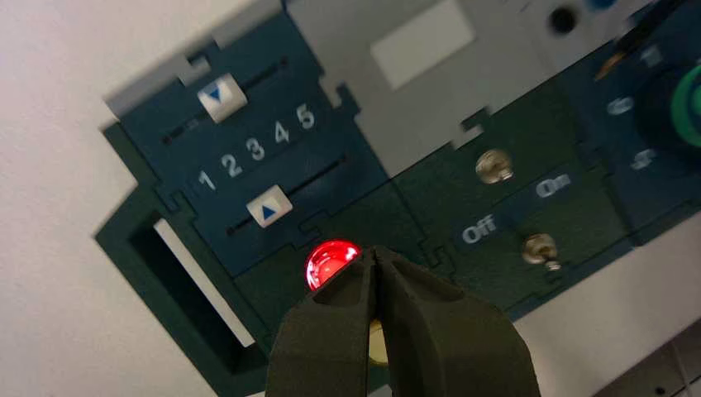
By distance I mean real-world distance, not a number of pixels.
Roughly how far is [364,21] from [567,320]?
27.8 centimetres

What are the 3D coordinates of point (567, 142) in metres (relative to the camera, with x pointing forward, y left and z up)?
(0.187, -0.114, 0.031)

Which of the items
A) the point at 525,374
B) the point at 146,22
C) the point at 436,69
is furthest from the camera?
the point at 146,22

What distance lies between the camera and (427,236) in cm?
19.0

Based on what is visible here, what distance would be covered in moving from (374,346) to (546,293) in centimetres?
10.1

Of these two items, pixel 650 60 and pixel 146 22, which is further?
pixel 146 22

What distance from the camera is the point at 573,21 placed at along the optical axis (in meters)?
0.177

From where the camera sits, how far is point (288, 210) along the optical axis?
180 millimetres

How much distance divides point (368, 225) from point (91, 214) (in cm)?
21.4

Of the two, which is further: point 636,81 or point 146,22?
point 146,22

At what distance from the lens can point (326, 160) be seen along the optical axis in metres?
0.181

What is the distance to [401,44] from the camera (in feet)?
0.575

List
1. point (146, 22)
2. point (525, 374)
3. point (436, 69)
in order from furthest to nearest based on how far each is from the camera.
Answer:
point (146, 22), point (436, 69), point (525, 374)

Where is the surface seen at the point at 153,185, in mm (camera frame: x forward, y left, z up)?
(179, 98, 8)

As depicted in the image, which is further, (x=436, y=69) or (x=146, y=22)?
(x=146, y=22)

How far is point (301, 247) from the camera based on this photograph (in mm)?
188

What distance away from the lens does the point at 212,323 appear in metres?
0.206

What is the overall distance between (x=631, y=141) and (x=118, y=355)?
0.378 metres

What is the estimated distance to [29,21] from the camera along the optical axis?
0.237 meters

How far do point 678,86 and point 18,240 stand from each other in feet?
1.370

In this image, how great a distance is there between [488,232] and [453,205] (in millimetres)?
25

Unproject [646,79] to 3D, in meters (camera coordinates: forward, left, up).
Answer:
(0.183, -0.153, 0.063)

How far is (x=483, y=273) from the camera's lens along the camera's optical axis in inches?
7.71
